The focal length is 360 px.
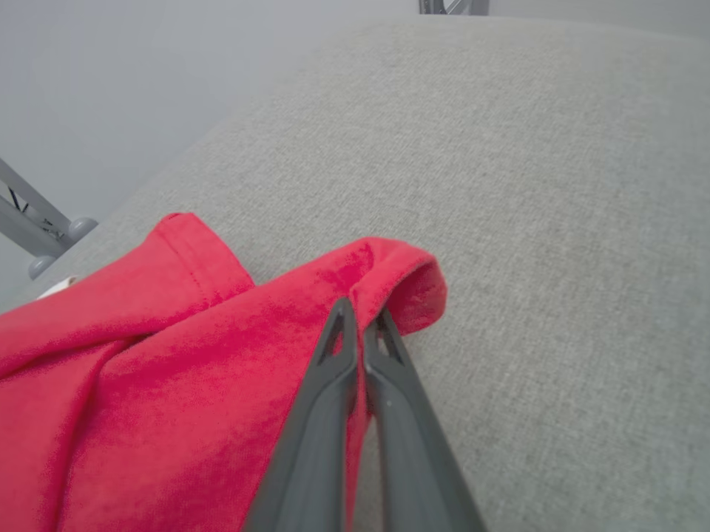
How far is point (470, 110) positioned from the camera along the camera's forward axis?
0.827 ft

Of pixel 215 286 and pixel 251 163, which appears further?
pixel 251 163

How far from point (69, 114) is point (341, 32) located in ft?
1.197

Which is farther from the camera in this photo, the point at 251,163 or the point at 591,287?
the point at 251,163

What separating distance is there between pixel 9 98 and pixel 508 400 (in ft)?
1.952

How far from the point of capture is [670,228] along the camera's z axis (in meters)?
0.169

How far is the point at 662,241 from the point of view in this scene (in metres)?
0.166

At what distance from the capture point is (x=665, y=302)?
148 mm

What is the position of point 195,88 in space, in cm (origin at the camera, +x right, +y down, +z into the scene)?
(-25.4, -28.4, 58.9)

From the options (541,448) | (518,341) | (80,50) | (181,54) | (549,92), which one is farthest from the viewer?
(181,54)

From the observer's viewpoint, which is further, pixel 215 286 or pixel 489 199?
pixel 489 199

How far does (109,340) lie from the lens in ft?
0.453

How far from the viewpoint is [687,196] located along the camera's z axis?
179 millimetres

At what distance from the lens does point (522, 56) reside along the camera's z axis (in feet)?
0.957

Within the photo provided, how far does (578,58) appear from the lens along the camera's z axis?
0.278m

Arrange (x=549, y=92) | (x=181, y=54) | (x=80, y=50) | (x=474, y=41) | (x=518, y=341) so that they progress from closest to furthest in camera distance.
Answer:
(x=518, y=341) < (x=549, y=92) < (x=474, y=41) < (x=80, y=50) < (x=181, y=54)

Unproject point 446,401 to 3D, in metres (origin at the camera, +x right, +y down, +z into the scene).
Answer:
(0.036, 0.053, 0.138)

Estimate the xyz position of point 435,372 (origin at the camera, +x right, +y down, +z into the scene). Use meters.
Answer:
(0.033, 0.044, 0.145)

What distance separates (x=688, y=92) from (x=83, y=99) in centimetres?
63.9

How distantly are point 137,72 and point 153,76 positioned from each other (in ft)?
0.072

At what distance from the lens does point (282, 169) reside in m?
0.255
